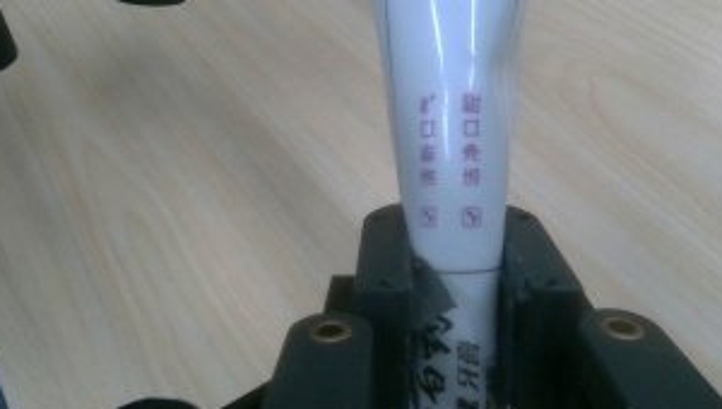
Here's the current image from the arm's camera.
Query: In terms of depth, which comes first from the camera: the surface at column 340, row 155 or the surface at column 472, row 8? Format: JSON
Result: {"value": "surface at column 472, row 8"}
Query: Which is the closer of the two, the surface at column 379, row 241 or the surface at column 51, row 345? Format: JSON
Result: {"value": "surface at column 379, row 241"}
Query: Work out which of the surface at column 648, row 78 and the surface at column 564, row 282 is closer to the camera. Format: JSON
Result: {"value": "surface at column 564, row 282"}
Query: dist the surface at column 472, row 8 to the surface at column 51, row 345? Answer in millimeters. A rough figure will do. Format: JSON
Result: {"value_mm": 195}
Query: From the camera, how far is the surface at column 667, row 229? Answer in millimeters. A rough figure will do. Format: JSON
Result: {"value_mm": 182}
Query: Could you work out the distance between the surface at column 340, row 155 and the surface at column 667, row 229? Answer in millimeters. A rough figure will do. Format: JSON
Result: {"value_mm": 130}
